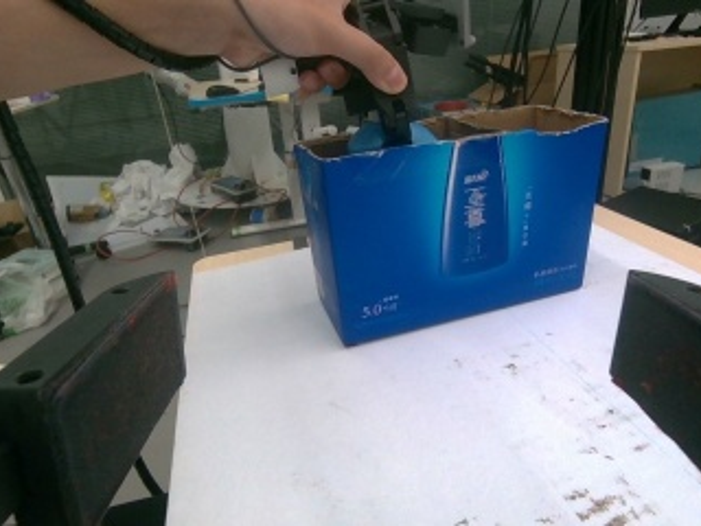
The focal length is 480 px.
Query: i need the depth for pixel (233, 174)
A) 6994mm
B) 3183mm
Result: B) 3183mm
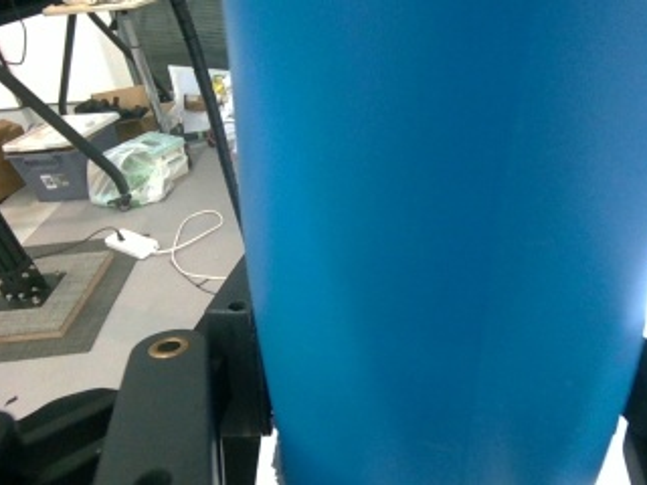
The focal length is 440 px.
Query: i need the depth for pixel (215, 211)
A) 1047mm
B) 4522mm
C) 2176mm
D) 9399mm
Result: C) 2176mm
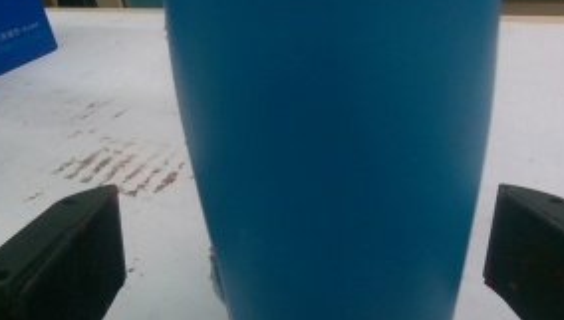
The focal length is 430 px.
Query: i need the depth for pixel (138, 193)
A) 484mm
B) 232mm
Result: B) 232mm
